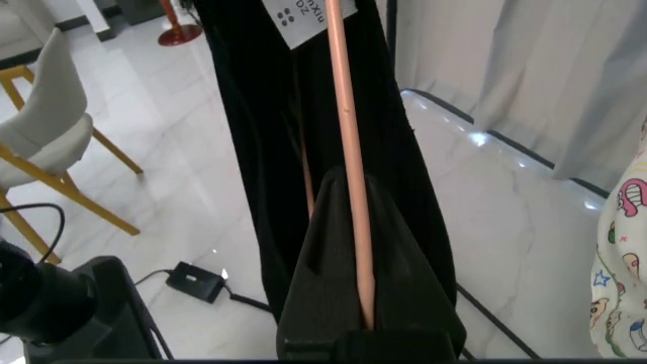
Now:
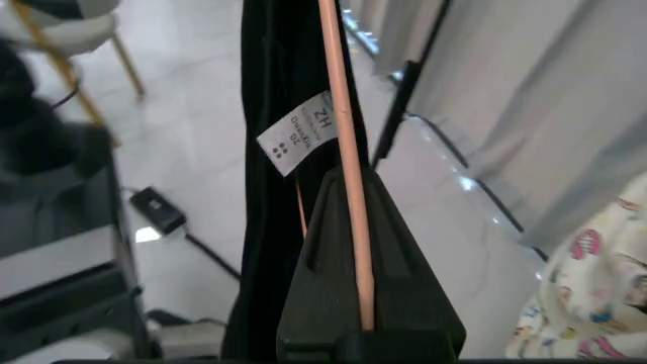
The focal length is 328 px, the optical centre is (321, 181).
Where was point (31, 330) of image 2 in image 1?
out of view
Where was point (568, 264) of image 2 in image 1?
[623, 224]
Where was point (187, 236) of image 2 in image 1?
[232, 296]
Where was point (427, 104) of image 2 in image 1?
[410, 76]
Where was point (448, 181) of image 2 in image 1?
[459, 143]
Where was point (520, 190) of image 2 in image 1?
[535, 126]
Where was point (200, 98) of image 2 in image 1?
[194, 155]
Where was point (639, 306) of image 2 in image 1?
out of view
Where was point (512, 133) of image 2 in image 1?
[506, 74]
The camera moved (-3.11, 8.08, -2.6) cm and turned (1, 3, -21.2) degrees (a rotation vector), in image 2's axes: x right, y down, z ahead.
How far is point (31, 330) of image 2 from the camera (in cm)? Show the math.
In image 1: out of view, so can't triangulate
Estimated depth: about 33.8 cm
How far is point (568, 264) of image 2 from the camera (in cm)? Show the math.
In image 1: (623, 224)
Lens distortion: too large to triangulate
Estimated depth: about 47.5 cm
